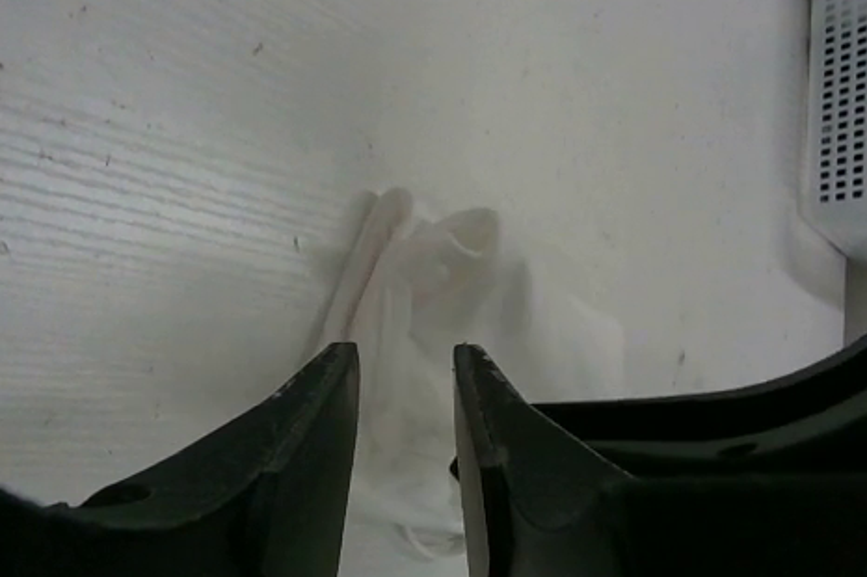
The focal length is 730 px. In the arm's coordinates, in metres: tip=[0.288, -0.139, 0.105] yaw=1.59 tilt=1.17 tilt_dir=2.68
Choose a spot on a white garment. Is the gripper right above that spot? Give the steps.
White garment: at (425, 287)
Going straight down, the gripper lands at: (173, 354)
Offset right in the picture ~ 0.083 m
Offset up in the picture ~ 0.022 m
Picture right, in the arm's axes = (cos(yaw), sin(yaw)) = (cos(1.59), sin(1.59)) = (-0.019, 1.000)
Picture up, in the arm's axes = (-sin(yaw), cos(yaw)) = (-1.000, -0.019)
Move = offset right * picture right + offset up * picture up = 0.083 * (-0.019, 1.000) + 0.022 * (-1.000, -0.019) = (-0.024, 0.083) m
Goal = tip + move = (0.288, -0.139) + (-0.024, 0.083) = (0.264, -0.056) m
Length of the move = sqrt((-0.024)**2 + 0.083**2) = 0.086 m
Lined up (within 0.02 m)? 0.086 >= 0.02, so no
